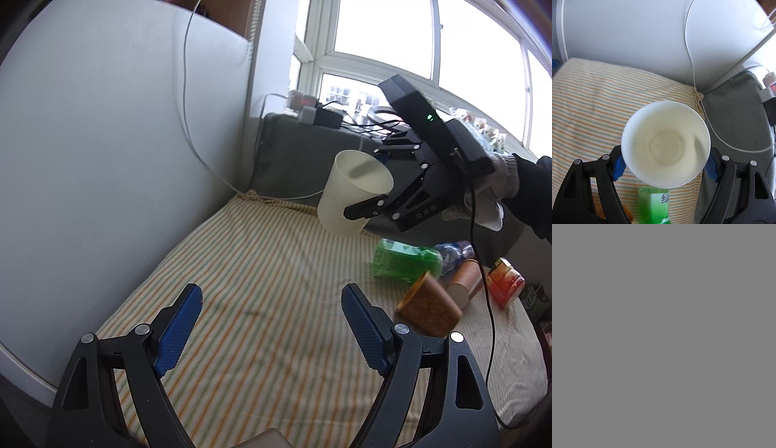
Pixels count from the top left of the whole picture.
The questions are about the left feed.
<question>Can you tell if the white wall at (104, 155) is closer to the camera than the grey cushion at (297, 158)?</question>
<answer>Yep.</answer>
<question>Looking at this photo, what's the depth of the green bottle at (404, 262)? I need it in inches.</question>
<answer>10.8 in.</answer>
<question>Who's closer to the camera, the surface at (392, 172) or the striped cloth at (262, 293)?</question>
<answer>The striped cloth at (262, 293).</answer>
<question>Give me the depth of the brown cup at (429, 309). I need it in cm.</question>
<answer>19.7 cm.</answer>
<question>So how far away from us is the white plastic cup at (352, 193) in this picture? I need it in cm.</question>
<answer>21.0 cm.</answer>
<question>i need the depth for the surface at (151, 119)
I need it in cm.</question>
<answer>22.8 cm.</answer>
